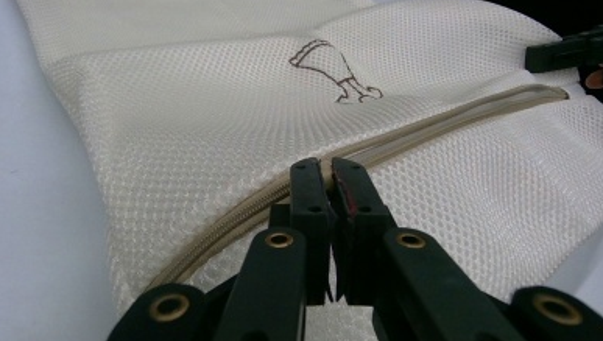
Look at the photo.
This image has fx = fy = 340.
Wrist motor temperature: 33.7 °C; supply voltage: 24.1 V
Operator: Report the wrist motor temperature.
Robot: The wrist motor temperature is 33.7 °C.
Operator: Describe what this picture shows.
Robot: A black gripper is positioned over a white mesh fabric item with a beige zipper and a small dark outline design on it.
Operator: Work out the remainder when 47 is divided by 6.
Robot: The remainder when 47 is divided by 6 is 5.
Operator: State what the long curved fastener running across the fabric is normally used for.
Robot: It is normally used to open and close an opening in fabric.
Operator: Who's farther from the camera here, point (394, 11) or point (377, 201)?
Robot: Point (394, 11).
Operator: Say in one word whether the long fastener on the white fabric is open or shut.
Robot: Shut
